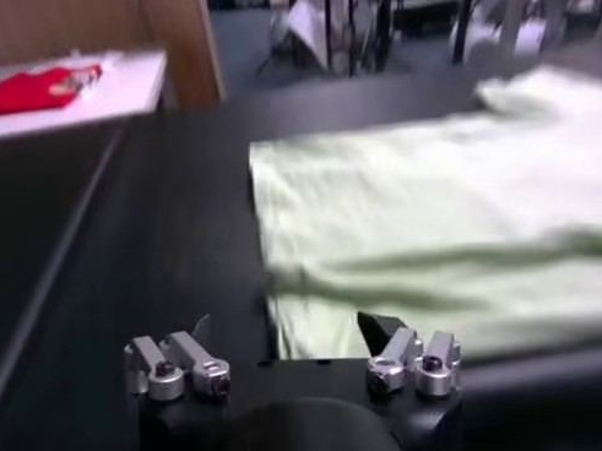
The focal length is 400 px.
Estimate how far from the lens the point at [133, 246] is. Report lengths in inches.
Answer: 15.4 inches or so.
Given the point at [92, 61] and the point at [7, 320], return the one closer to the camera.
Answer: The point at [7, 320].
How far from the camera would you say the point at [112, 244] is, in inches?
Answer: Estimated at 15.7 inches.
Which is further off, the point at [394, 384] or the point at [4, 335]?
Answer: The point at [4, 335] is deeper.
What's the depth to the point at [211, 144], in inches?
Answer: The depth is 22.1 inches.
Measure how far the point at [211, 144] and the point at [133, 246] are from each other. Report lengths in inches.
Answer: Roughly 8.7 inches in a straight line.
